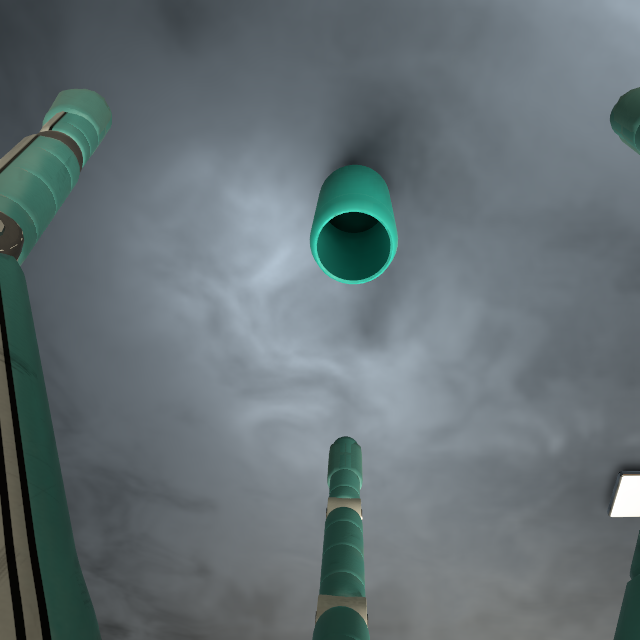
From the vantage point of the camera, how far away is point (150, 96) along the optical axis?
0.663 feet

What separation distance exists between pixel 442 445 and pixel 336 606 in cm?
17.0

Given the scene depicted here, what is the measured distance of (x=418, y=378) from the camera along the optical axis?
267 mm

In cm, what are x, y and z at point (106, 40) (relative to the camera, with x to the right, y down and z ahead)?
(-8.5, -11.1, 19.3)

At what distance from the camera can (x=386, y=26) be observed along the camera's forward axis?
0.18m

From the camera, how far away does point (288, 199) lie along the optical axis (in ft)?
0.72

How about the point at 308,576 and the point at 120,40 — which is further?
the point at 308,576

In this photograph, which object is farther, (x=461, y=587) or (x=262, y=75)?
(x=461, y=587)

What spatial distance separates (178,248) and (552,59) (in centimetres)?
17.8

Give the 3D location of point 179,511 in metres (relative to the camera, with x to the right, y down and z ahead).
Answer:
(-0.098, 0.134, 0.339)

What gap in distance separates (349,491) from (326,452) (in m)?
0.11

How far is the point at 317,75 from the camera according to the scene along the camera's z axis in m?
0.19

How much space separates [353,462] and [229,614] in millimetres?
282

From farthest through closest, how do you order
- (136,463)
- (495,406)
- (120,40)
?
(136,463) > (495,406) > (120,40)

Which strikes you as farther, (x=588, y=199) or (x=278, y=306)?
(x=278, y=306)

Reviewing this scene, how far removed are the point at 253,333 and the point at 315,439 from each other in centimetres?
8.2

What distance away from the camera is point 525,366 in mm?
259

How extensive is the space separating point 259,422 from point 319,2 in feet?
0.70

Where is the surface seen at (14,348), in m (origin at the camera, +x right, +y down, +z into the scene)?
(-0.042, 0.004, 0.067)

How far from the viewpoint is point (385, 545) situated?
343 millimetres

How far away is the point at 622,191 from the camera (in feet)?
0.69

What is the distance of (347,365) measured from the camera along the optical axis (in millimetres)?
266

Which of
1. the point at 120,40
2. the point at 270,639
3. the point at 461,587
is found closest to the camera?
the point at 120,40
